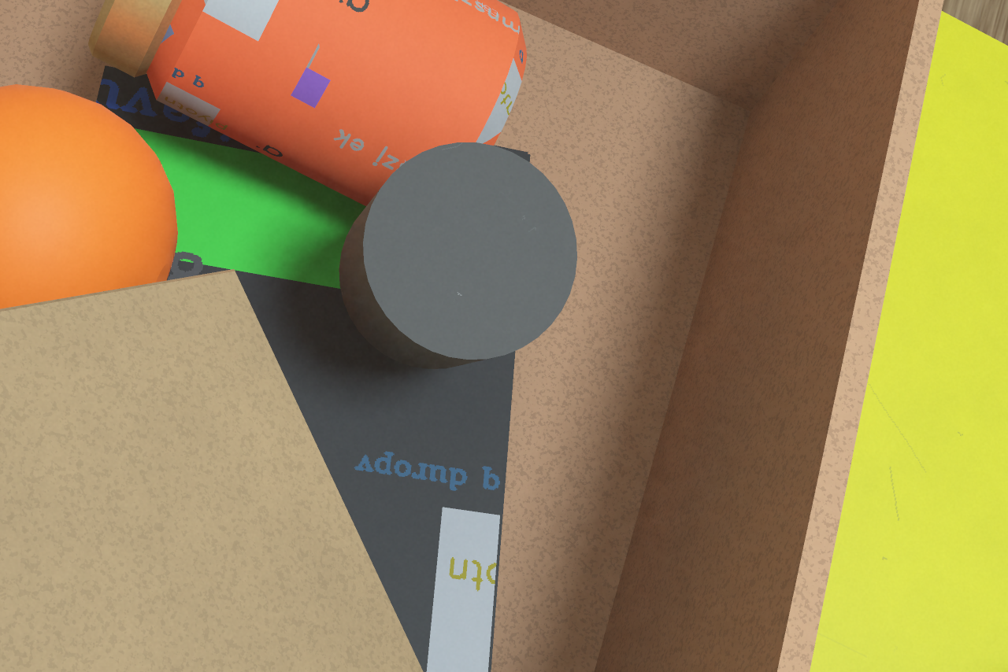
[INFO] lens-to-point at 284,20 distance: 289 millimeters.
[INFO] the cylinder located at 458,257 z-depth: 266 millimeters.
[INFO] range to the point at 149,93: 351 millimeters.
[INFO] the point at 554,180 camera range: 390 millimeters.
